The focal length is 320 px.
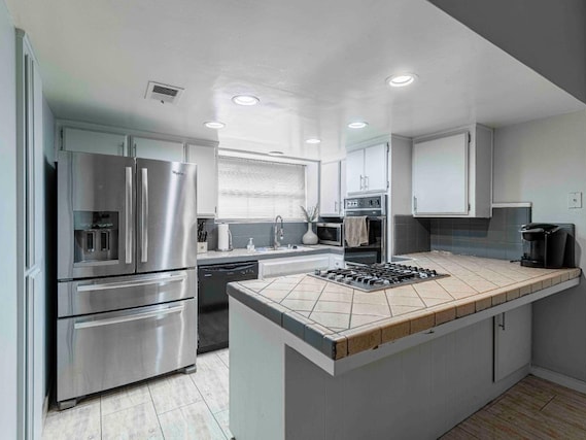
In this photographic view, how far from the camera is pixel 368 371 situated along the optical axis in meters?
1.56

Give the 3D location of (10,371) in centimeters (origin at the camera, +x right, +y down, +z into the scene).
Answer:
(-108, 58, 126)

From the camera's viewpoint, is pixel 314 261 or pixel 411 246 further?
pixel 314 261

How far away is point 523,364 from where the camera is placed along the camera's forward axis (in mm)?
2489

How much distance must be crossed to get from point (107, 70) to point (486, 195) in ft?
9.70

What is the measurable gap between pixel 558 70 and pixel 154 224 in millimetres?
2918

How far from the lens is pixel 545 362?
8.18 ft

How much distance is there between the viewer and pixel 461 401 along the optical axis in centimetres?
200

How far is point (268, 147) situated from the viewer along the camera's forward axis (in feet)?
12.1

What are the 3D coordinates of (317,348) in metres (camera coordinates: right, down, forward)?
(0.09, 0.44, 1.09)

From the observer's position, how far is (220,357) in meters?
3.01

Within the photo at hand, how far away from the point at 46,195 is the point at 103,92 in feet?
2.86

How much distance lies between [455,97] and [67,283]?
2922 millimetres

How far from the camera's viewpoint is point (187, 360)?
2.69 m

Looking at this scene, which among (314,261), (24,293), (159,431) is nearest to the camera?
(24,293)

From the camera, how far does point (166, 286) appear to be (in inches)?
102

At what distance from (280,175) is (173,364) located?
264cm

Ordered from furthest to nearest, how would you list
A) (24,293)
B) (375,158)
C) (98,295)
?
(375,158)
(98,295)
(24,293)

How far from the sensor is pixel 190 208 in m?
2.71

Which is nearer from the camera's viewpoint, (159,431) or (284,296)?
(284,296)

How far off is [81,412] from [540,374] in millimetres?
3453

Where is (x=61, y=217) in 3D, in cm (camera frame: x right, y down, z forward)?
(-158, -1, 223)

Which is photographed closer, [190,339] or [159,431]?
[159,431]
